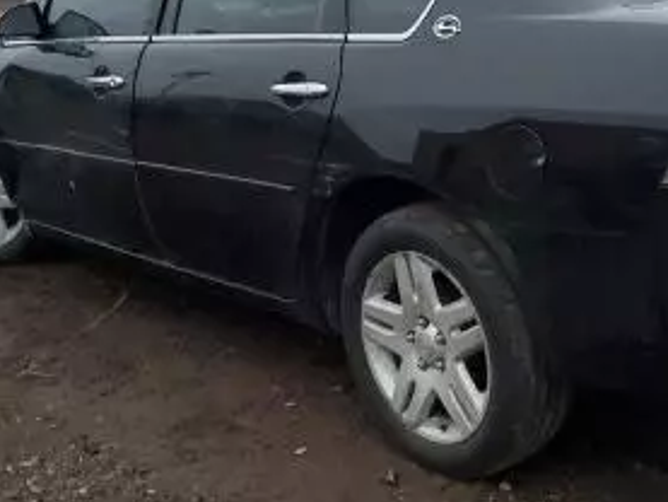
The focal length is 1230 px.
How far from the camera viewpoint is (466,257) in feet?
9.42

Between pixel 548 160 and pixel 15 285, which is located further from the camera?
pixel 15 285

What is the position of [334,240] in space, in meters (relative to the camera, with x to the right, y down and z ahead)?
(0.00, -0.03, 3.35)

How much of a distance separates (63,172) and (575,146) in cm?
233

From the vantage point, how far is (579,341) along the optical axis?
2.70 metres

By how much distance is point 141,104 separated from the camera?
12.8 feet

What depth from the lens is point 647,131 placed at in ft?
8.07

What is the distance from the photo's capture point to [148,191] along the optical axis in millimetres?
3945

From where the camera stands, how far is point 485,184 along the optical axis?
2.80m

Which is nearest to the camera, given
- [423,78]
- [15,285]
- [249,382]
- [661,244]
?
[661,244]

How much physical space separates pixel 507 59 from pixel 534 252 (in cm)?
44

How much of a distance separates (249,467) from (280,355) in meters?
0.73

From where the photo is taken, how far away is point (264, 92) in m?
3.41

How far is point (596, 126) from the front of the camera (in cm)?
254

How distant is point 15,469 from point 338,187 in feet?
3.86

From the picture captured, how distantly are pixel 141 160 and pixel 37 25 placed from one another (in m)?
0.96

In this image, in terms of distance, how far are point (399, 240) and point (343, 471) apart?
2.16 feet

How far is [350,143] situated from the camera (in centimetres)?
313

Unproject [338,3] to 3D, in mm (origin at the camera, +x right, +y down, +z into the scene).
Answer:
(12, -666, 3308)

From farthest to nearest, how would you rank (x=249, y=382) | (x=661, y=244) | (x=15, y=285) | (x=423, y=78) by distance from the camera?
(x=15, y=285) > (x=249, y=382) > (x=423, y=78) > (x=661, y=244)

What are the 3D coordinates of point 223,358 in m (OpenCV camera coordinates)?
(-0.35, 0.34, 4.11)

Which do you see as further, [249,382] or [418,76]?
[249,382]

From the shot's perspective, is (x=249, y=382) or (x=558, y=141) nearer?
(x=558, y=141)
